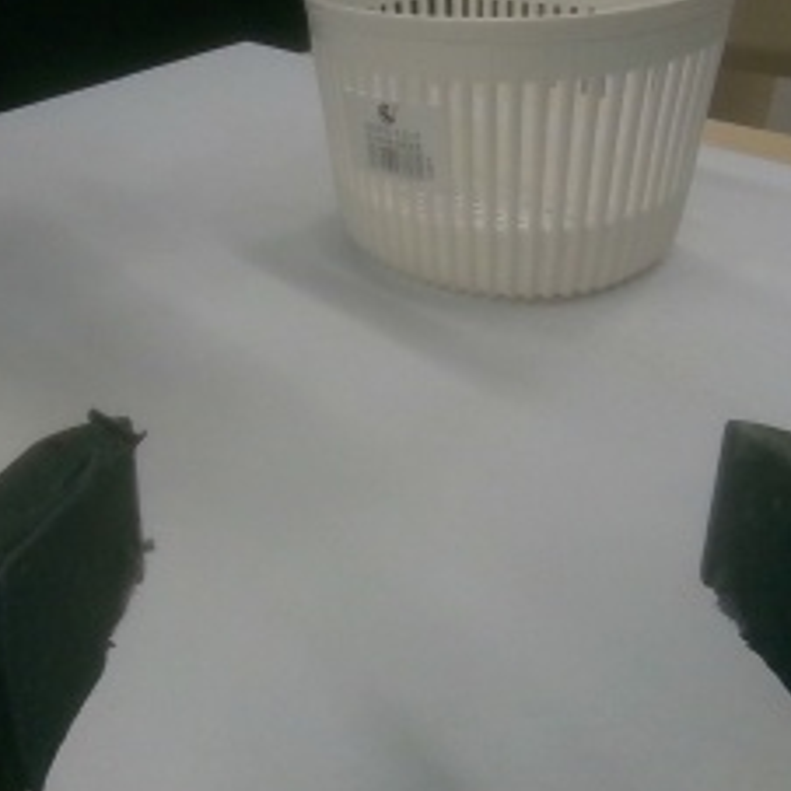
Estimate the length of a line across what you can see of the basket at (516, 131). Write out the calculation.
Actual span: about 13.5 cm
Opposite edges: (330, 145), (698, 145)
Apparent span = 698 - 330 = 368 px
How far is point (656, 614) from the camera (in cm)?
18.2
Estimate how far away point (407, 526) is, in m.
0.21
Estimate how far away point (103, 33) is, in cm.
63.3
